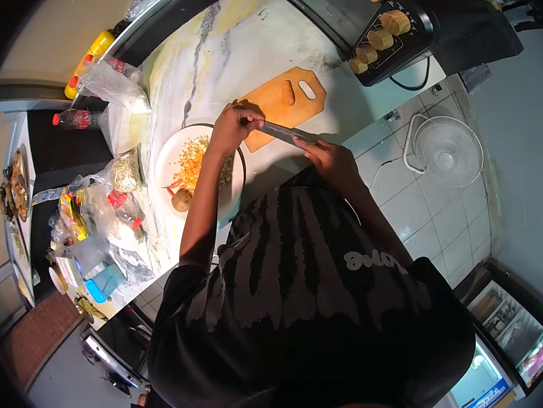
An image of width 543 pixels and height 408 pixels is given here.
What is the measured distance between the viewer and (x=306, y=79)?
439mm

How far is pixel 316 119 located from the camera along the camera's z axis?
0.474m

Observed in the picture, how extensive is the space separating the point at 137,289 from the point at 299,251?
2.476 feet

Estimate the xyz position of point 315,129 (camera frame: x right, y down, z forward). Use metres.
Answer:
(0.104, -0.182, 0.481)

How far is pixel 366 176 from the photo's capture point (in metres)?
1.380

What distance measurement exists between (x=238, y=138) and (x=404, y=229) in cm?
160.6

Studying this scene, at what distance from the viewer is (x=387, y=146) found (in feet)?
4.248

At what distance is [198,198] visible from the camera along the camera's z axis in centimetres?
40.4

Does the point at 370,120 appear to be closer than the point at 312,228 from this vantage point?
No

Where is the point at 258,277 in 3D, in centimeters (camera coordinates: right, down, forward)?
(-1.5, 7.9, 21.7)

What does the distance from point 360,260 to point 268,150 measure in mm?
351

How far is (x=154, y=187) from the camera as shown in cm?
54.2

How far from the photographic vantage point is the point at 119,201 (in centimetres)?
53.5

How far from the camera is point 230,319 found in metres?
0.175

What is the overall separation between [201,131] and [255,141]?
14.6 centimetres

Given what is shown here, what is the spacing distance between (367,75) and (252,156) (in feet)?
1.122

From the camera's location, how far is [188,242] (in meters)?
0.400

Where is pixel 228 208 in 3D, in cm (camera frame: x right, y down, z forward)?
(-11.1, 1.2, 52.8)

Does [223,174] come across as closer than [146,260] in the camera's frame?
Yes

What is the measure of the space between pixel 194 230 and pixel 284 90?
0.365 meters

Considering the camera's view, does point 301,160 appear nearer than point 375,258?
No

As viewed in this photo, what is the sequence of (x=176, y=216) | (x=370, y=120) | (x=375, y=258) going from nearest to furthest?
(x=375, y=258) < (x=370, y=120) < (x=176, y=216)

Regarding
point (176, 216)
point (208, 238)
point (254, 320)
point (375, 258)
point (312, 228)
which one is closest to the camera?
point (254, 320)
